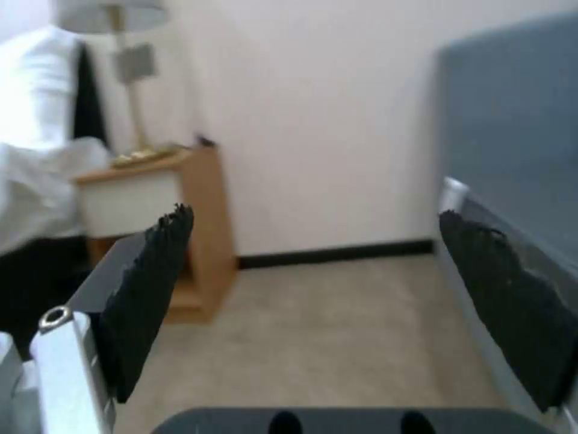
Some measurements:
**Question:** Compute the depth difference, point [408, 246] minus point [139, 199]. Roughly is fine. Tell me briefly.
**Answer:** by 23 centimeters

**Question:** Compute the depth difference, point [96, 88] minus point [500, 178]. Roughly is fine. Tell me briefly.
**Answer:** by 51 centimeters

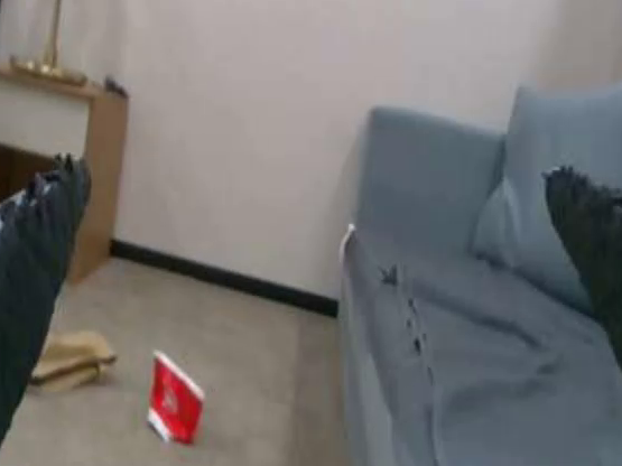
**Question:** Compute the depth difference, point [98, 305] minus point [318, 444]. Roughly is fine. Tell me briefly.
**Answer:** by 30 centimeters

